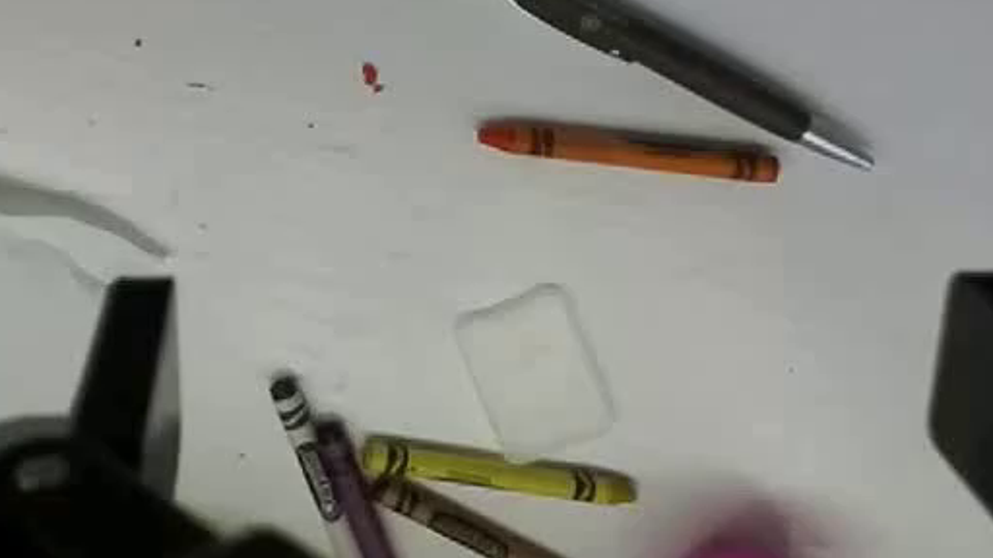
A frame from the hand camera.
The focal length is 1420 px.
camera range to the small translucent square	18 in
